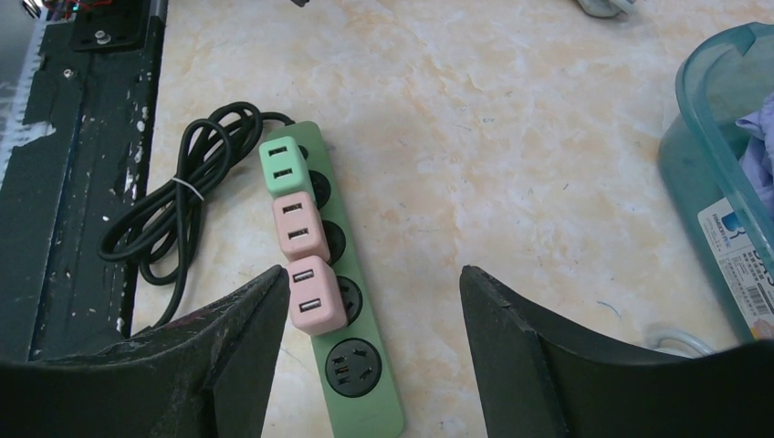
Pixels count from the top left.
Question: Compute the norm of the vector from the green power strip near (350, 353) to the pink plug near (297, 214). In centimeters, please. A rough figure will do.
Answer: roughly 10 centimeters

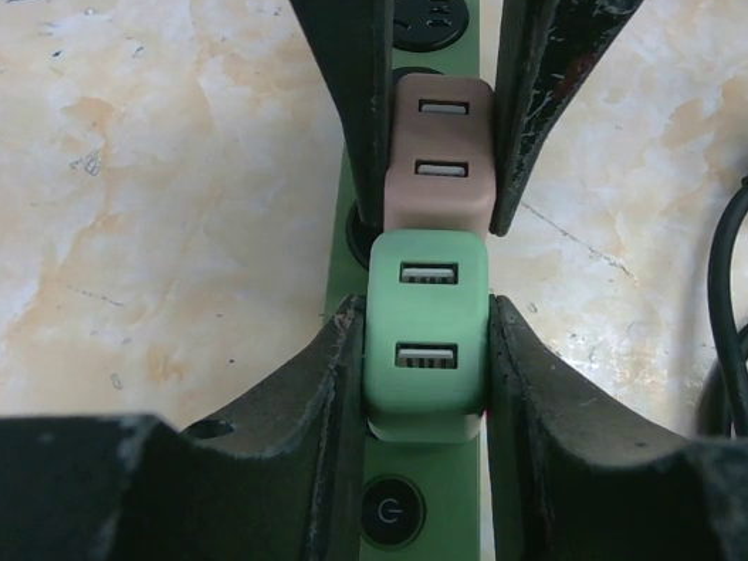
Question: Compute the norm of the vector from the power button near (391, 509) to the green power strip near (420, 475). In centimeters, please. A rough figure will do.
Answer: roughly 1 centimeter

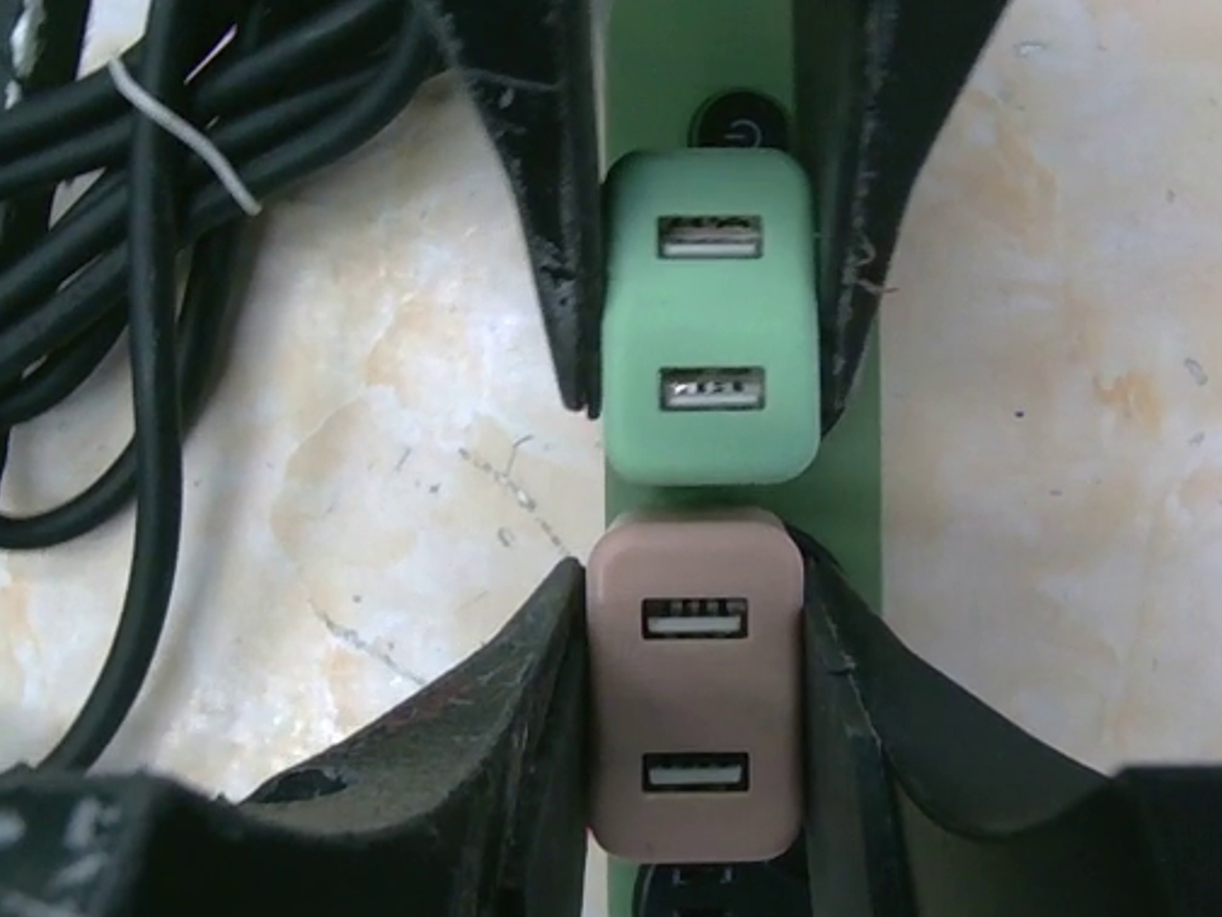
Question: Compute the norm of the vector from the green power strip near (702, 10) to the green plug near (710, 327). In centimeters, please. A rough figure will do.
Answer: roughly 8 centimeters

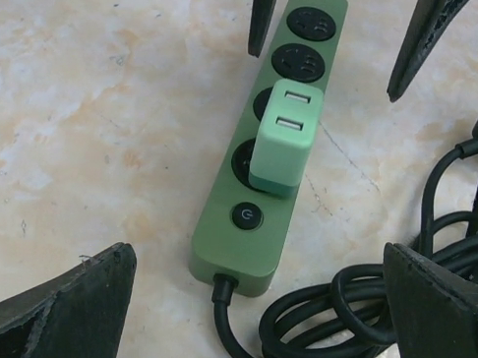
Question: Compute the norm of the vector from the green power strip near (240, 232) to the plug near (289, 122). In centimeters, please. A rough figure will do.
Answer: roughly 6 centimeters

